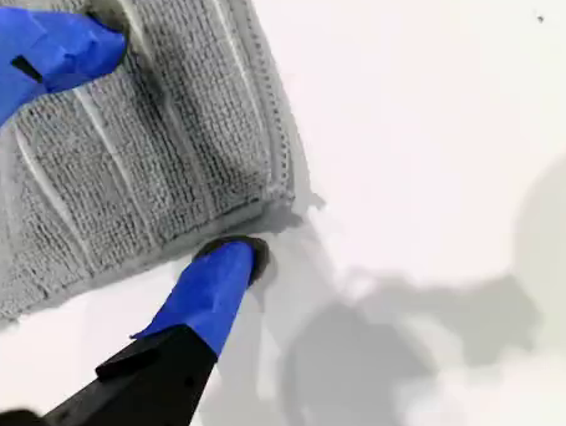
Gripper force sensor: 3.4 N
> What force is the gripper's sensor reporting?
3.4 N
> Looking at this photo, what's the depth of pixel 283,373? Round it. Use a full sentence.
Pixel 283,373 has a depth from the camera of 16 cm.
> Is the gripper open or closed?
The gripper is open, with its two fingers apart.
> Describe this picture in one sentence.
A gripper with blue-wrapped fingers is at the edge of a grey striped cloth lying on a white surface, with shadows falling across it.
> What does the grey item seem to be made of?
Woven fabric, possibly microfibre or terry cloth
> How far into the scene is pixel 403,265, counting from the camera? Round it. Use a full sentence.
The camera sees pixel 403,265 at a depth of 14 cm.
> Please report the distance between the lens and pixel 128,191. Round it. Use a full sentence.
The photo places pixel 128,191 at a depth of 17 cm.
